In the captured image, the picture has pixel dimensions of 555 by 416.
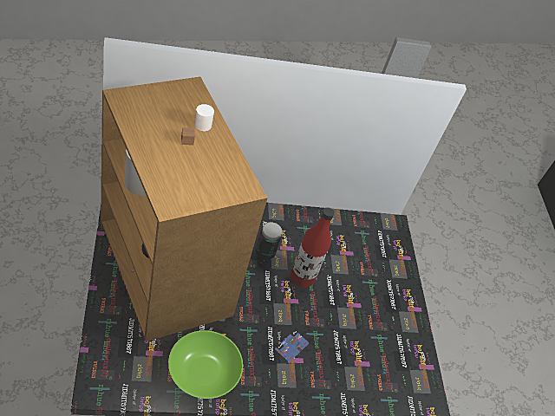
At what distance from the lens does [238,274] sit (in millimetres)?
1744

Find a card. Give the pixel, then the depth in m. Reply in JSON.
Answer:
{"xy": [291, 346], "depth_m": 1.885}

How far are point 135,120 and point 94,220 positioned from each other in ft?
5.110

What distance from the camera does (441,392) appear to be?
6.195 feet

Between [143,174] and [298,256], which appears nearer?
[143,174]

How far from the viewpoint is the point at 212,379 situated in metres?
1.774

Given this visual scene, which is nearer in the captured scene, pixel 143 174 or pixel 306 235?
pixel 143 174

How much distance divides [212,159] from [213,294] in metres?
0.381

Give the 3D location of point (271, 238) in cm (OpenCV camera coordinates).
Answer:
(-1.6, 8.8, 197.8)

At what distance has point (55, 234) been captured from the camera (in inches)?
117.35

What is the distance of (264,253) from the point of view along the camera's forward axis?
202.9 centimetres

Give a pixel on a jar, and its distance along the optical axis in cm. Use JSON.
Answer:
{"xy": [269, 241], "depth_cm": 198.6}

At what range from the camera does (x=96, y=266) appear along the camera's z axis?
192.5cm

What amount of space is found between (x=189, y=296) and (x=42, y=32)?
254.8 centimetres

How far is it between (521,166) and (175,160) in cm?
283.1

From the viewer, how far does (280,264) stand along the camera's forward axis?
6.743 ft

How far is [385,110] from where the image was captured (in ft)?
6.563

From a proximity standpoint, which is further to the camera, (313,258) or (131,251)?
(313,258)

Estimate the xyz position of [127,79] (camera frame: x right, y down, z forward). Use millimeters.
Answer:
(-401, -346, 1867)
